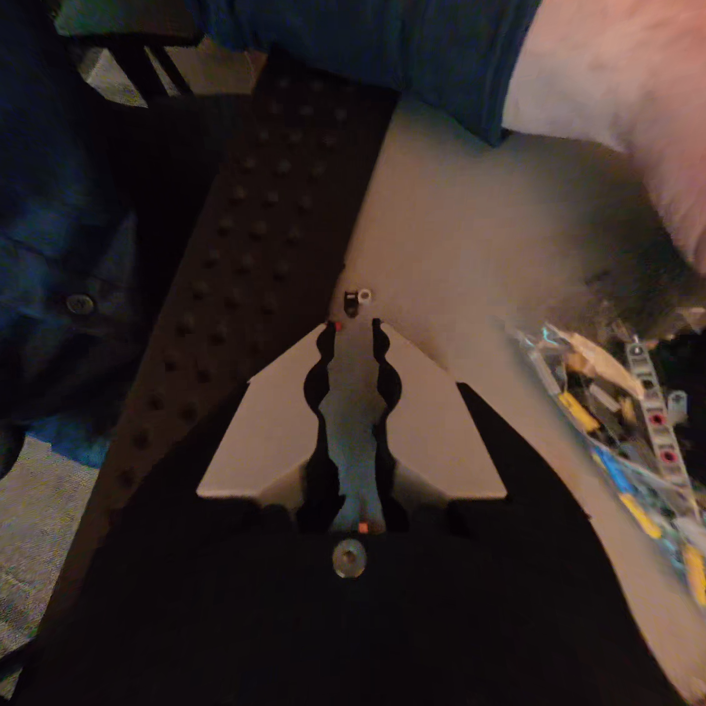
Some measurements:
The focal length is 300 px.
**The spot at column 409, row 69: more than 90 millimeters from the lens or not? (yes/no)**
Yes.

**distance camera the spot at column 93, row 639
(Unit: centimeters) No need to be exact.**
It's 4 centimeters away.

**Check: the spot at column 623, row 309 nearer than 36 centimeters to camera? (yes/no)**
Yes.

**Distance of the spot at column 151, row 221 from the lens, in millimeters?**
Somewhere near 245 millimeters.

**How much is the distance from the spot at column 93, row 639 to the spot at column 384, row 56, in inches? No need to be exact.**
Around 9 inches.

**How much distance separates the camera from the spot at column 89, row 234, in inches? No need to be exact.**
It's 8 inches away.

